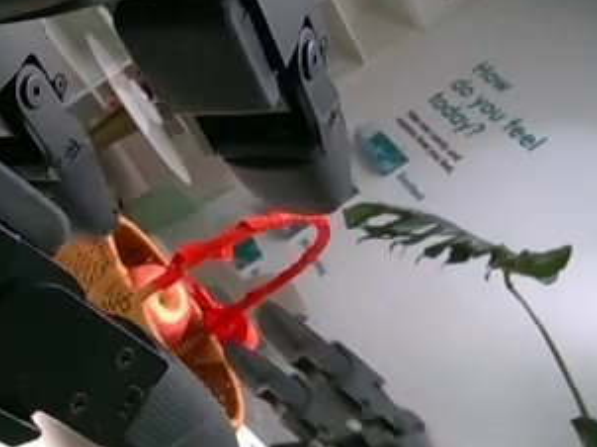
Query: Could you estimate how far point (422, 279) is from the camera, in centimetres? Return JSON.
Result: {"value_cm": 339.0}
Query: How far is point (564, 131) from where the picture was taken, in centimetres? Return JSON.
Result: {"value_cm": 348.5}
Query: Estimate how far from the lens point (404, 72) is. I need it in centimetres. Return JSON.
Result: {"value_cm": 425.4}
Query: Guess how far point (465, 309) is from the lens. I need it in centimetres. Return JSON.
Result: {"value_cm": 320.9}
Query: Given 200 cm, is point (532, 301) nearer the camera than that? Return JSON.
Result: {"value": false}
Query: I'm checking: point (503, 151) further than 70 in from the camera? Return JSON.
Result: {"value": true}
